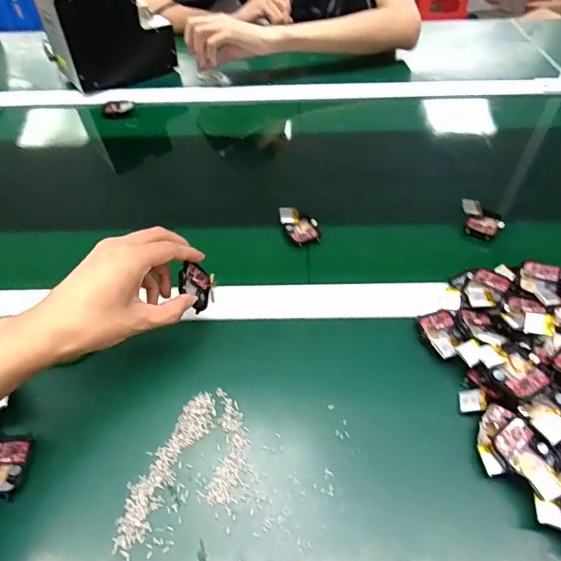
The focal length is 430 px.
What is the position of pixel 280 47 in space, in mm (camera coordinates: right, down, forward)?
(-1, -388, 722)

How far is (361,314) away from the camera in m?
0.43

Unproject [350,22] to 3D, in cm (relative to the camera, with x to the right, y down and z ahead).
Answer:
(12.1, -44.5, 74.6)

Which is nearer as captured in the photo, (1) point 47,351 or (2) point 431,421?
(1) point 47,351

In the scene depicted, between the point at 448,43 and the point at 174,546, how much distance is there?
1.07 metres

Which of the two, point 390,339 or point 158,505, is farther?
point 390,339

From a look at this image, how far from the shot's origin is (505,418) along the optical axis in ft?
1.11

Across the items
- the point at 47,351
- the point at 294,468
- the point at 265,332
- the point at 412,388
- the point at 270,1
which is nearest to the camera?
the point at 47,351

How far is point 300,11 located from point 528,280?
83.2cm

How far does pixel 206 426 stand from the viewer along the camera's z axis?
35.6 cm

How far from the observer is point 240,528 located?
309 mm

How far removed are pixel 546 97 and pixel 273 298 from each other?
25.69 inches

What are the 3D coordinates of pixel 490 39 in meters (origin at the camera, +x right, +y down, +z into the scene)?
(0.444, -0.511, 0.916)

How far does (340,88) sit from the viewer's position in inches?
30.08

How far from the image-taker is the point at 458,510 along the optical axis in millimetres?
316

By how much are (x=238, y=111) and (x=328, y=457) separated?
62.9 cm

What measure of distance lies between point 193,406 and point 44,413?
125 mm

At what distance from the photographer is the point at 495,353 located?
35.6 cm

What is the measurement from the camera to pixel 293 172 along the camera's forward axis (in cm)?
115.9

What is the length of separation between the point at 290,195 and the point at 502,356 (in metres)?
0.87

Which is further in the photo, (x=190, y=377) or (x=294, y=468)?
(x=190, y=377)

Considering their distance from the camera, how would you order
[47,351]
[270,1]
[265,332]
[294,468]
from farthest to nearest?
1. [270,1]
2. [265,332]
3. [294,468]
4. [47,351]

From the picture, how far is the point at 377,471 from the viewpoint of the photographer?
13.13 inches
